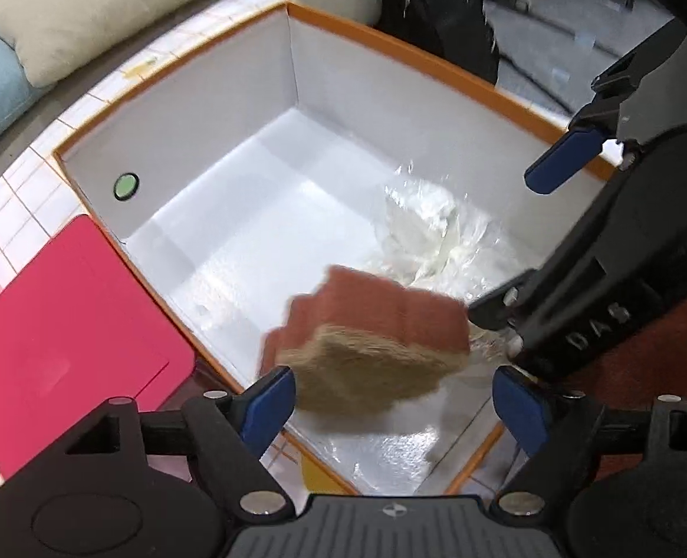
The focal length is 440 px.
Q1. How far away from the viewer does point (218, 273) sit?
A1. Around 303 mm.

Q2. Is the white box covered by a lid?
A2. No, it's open.

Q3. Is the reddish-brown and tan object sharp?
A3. No, it's motion-blurred.

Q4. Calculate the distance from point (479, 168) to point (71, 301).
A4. Somewhere around 256 mm.

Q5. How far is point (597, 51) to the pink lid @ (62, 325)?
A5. They're about 1446 mm apart.

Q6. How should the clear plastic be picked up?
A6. Pinch a raised fold gently.

